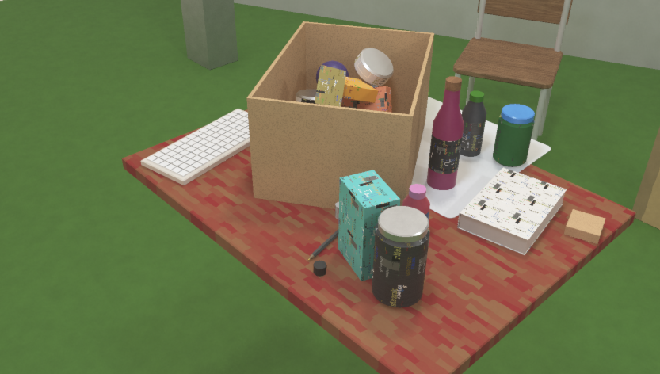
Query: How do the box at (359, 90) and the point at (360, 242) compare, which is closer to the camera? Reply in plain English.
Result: The point at (360, 242), I think.
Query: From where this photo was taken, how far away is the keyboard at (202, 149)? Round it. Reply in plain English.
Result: About 143 cm from the camera.
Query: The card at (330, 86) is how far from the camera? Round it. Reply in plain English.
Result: The camera is 131 cm from the card at (330, 86).
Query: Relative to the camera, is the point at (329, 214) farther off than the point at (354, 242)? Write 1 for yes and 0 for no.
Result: 1
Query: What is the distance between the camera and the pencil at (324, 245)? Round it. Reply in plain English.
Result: Somewhere near 118 cm.
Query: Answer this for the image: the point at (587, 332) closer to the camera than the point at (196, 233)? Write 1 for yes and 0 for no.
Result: 1
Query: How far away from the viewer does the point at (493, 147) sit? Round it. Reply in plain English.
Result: Close to 148 cm.
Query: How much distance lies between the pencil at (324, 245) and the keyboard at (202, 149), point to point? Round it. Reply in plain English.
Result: 41 cm
